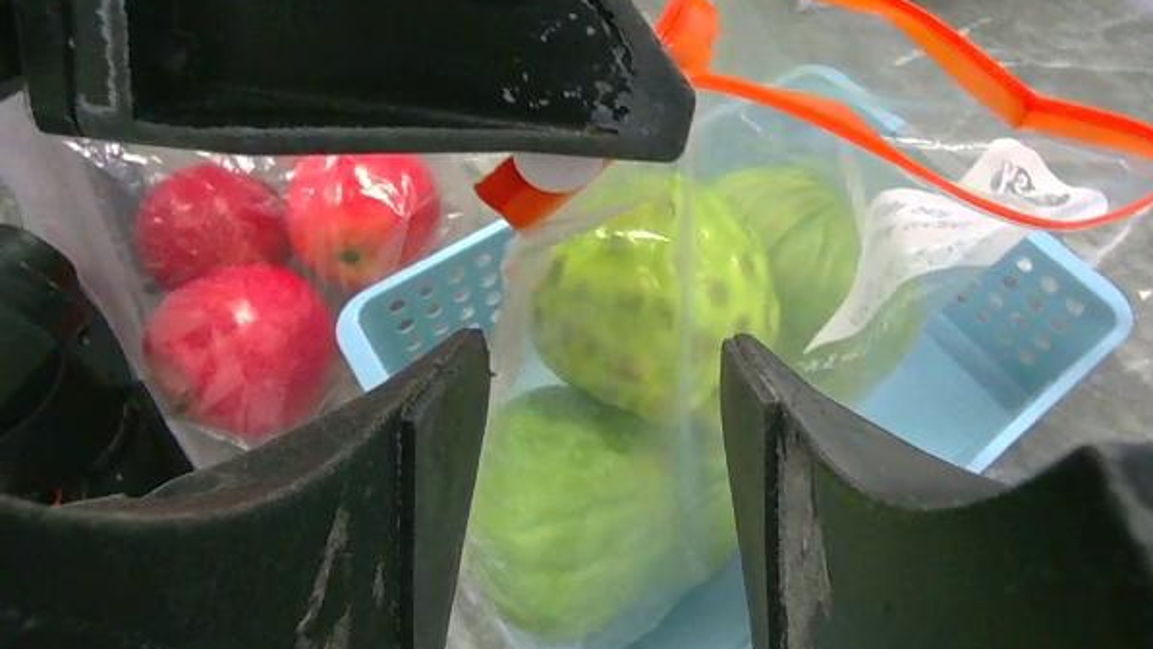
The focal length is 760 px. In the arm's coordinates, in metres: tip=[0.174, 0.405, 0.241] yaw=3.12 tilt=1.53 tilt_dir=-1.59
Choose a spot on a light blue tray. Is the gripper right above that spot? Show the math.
Light blue tray: pixel (1036, 323)
Spot straight below the gripper: (621, 606)
Offset right in the image ≈ 0.204 m
Offset up in the image ≈ 0.122 m
Image right, in the arm's axes = (cos(yaw), sin(yaw)) = (cos(3.12), sin(3.12)) = (-1.000, 0.022)
Image up, in the arm's axes = (-sin(yaw), cos(yaw)) = (-0.022, -1.000)
Move = offset right × image right + offset up × image up = 0.204 × (-1.000, 0.022) + 0.122 × (-0.022, -1.000) = (-0.207, -0.118) m
New position = tip + move = (0.174, 0.405) + (-0.207, -0.118) = (-0.033, 0.287) m
Length of the move = √((-0.207)² + (-0.118)²) = 0.238 m
Lined up (within 0.02 m)? 0.238 ≥ 0.02, so no
